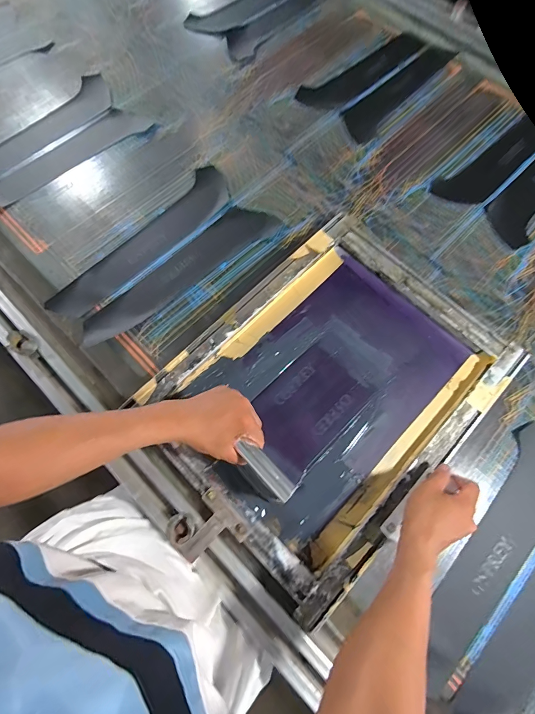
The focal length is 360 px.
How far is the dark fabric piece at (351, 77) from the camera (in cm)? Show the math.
Edge pixels: (303, 105), (423, 43)
Actual size ≈ 33.7 cm
Size in pixels = sqrt((423 - 303)^2 + (105 - 43)^2) = 135 px
Distance = focal length * actual size / size in pixels = 360 * 33.7 / 135 = 89.9 cm
